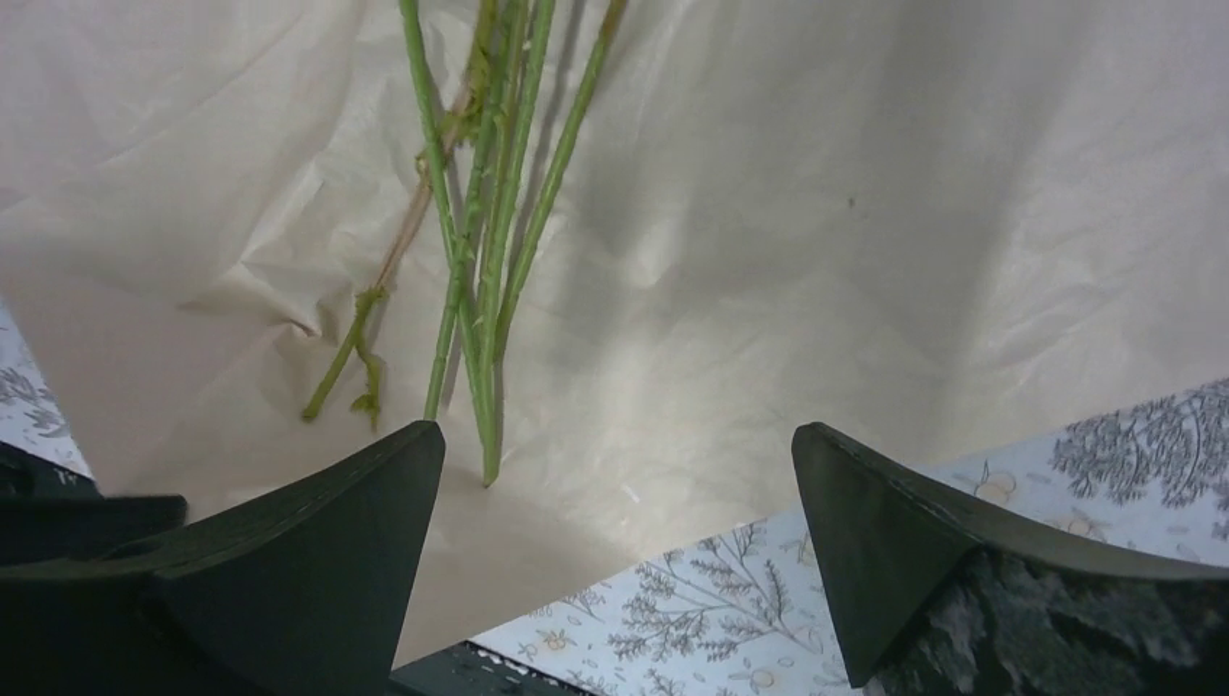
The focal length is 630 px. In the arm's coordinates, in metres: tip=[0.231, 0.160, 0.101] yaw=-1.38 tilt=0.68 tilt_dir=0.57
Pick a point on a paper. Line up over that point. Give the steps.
Paper: at (884, 239)
Spot straight below the gripper: (691, 344)
Gap right in the image ≈ 0.065 m
Gap up in the image ≈ 0.039 m
Image right, in the arm's axes = (cos(yaw), sin(yaw)) = (cos(-1.38), sin(-1.38)) = (0.190, -0.982)
Image up, in the arm's axes = (-sin(yaw), cos(yaw)) = (0.982, 0.190)
Move = gap right × image right + gap up × image up = 0.065 × (0.190, -0.982) + 0.039 × (0.982, 0.190) = (0.051, -0.056) m
Target = tip + move = (0.231, 0.160) + (0.051, -0.056) = (0.282, 0.104) m
Length of the move = √(0.051² + (-0.056)²) = 0.076 m
Lined up before the move (within 0.02 m)? 0.076 ≥ 0.02, so no
